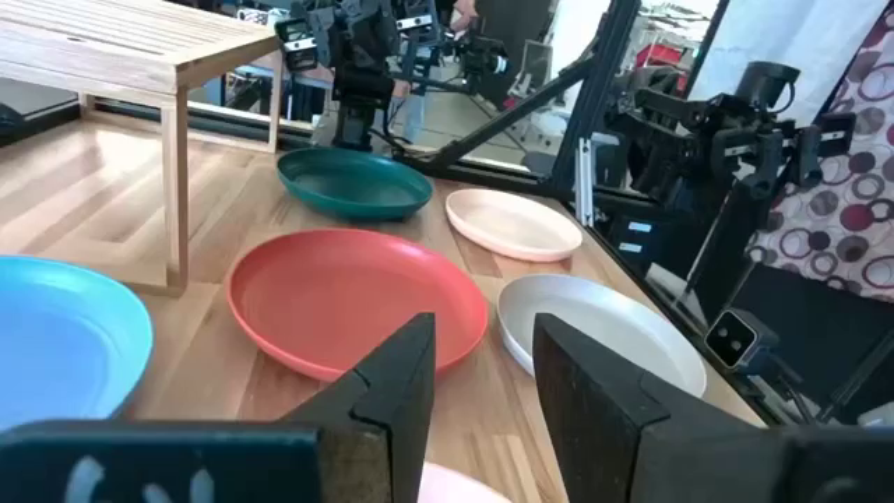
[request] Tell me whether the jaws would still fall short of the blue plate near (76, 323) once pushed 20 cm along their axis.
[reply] no
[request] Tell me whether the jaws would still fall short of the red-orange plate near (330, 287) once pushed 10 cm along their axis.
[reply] yes
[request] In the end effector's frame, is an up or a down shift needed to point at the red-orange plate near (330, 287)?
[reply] down
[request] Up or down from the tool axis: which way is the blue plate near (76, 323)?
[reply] down
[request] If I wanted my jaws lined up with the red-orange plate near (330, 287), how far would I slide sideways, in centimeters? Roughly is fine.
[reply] 12 cm left
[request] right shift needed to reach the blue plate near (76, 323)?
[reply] no
